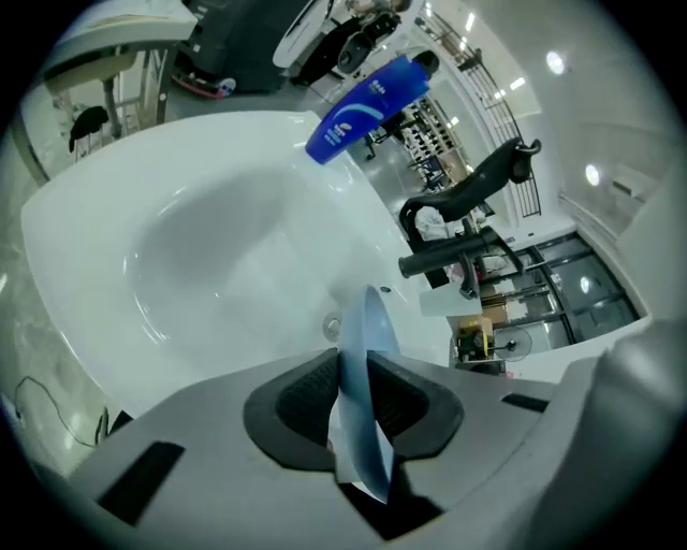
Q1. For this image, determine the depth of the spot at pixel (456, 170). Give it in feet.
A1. 12.1ft

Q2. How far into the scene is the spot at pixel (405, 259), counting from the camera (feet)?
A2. 1.0ft

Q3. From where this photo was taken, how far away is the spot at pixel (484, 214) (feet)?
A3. 13.9ft

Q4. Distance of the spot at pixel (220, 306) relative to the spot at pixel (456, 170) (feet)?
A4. 18.6ft

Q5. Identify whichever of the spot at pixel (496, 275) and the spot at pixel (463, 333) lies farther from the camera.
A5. the spot at pixel (496, 275)

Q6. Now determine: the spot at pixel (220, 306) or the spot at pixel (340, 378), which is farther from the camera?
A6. the spot at pixel (220, 306)

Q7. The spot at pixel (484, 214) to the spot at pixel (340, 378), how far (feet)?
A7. 21.1ft

